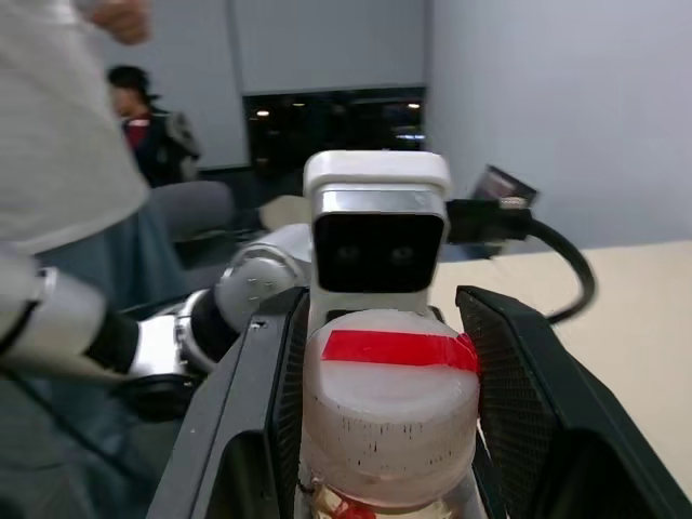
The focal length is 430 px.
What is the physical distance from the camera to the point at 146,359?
0.299 meters

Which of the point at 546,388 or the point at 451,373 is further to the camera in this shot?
the point at 451,373

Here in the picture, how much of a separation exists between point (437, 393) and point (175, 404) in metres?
0.275

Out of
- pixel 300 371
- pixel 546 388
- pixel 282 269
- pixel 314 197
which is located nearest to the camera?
pixel 546 388

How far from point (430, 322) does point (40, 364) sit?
0.896 feet

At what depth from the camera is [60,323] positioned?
10.35 inches

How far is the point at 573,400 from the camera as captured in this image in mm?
62

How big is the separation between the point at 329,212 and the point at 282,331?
54 millimetres

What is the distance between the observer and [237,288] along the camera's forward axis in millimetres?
266

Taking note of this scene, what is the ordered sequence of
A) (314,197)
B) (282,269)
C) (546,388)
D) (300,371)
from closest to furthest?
(546,388) < (300,371) < (314,197) < (282,269)

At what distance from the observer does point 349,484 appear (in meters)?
0.085

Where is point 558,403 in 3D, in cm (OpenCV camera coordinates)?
(3.2, 2.1, 6.2)

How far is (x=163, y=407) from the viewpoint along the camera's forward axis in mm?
306

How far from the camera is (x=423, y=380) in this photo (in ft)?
0.272

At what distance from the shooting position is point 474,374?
0.085 m

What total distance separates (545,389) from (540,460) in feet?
0.036

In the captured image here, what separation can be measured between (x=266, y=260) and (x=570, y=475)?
21.0 cm

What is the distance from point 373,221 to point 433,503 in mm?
75

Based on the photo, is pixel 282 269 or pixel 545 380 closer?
pixel 545 380

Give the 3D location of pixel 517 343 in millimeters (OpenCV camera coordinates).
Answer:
(31, 14, 74)

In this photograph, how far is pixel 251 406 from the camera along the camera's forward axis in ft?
0.207

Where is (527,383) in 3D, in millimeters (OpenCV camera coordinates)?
(30, 19, 67)
